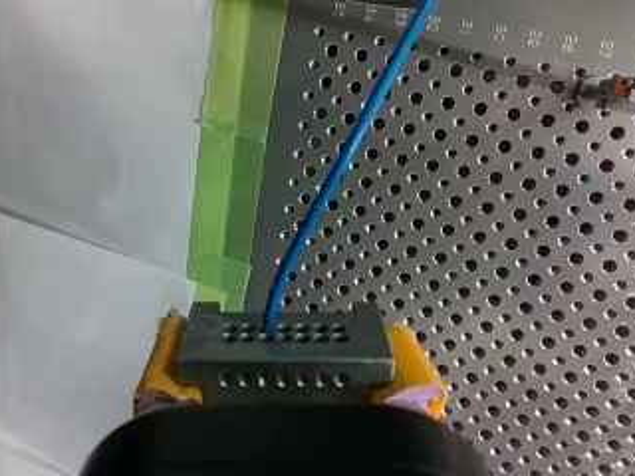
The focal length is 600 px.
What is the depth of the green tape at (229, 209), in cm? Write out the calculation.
Physical size ≈ 4.6 cm
Opposite edges: (201, 147), (262, 155)
Apparent size = √((262 − 201)² + (155 − 147)²) = 62 px
Distance = focal length × physical size ÷ apparent size = 600 × 4.6 ÷ 62 = 44.5 cm
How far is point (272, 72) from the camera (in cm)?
40.7
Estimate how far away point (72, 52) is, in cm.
44.9
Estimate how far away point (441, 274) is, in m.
0.410
